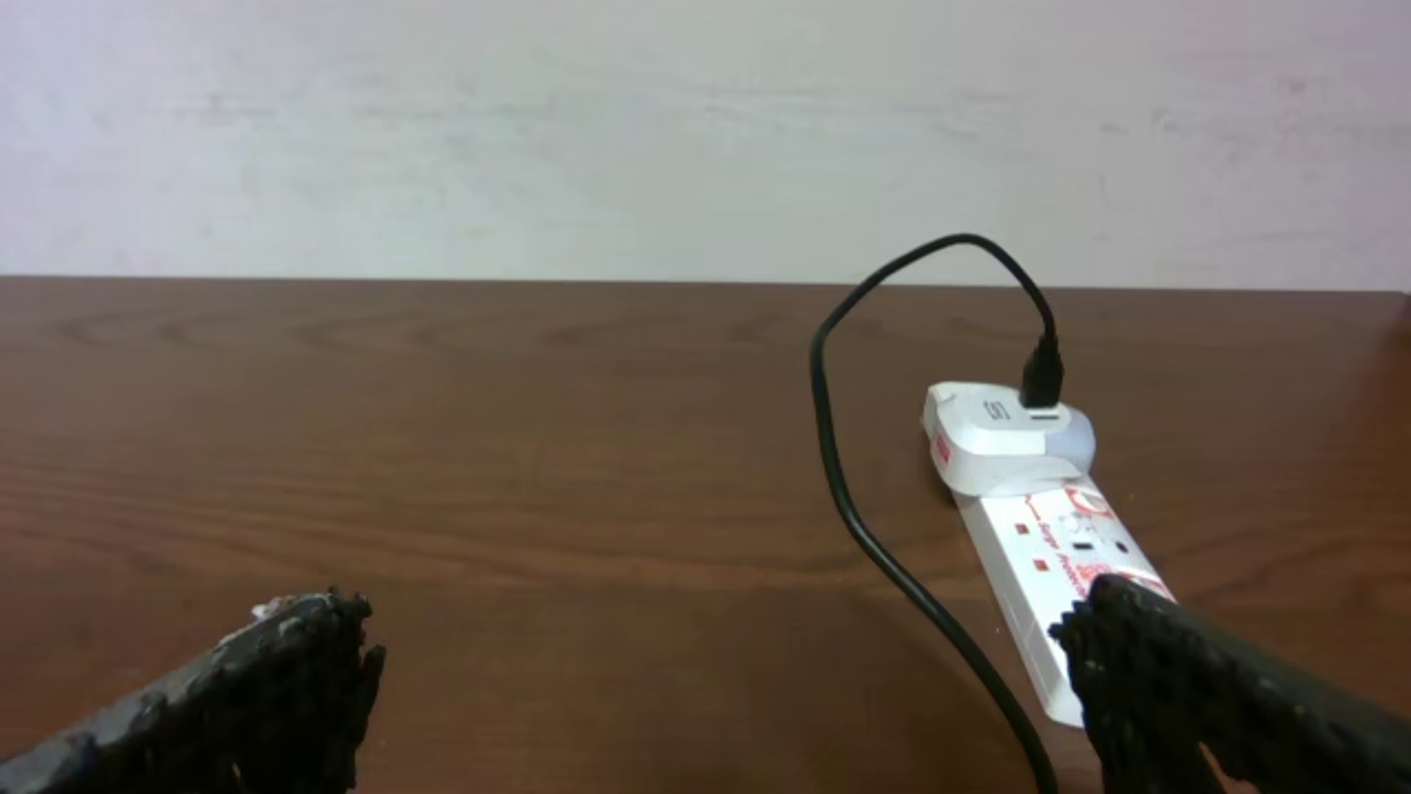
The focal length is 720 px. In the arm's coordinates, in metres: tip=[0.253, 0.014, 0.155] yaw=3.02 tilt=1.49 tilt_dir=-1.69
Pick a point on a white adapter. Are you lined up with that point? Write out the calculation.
White adapter: at (1010, 453)
Going straight down, the gripper lands: below the picture
Gap right in the picture ~ 0.139 m
Gap up in the picture ~ 0.208 m
Picture right, in the arm's axes = (cos(yaw), sin(yaw)) = (cos(3.02), sin(3.02)) = (-0.993, 0.121)
Picture up, in the arm's axes = (-sin(yaw), cos(yaw)) = (-0.121, -0.993)
Move = gap right * picture right + gap up * picture up = 0.139 * (-0.993, 0.121) + 0.208 * (-0.121, -0.993) = (-0.163, -0.190) m
Goal = tip + move = (0.253, 0.014) + (-0.163, -0.190) = (0.090, -0.176) m
Length of the move = sqrt((-0.163)**2 + (-0.190)**2) = 0.250 m
Lined up (within 0.02 m)? 0.250 >= 0.02, so no
